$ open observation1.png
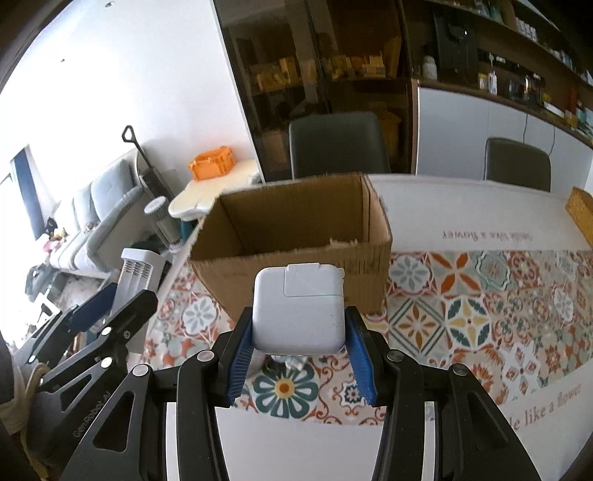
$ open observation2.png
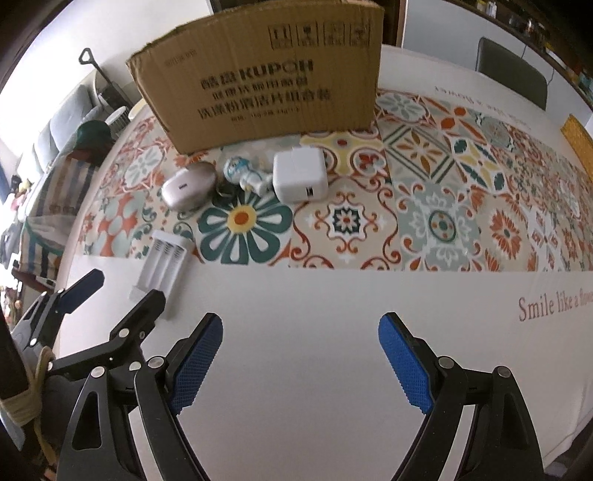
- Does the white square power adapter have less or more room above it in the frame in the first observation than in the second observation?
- more
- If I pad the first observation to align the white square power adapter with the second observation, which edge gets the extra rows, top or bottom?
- bottom
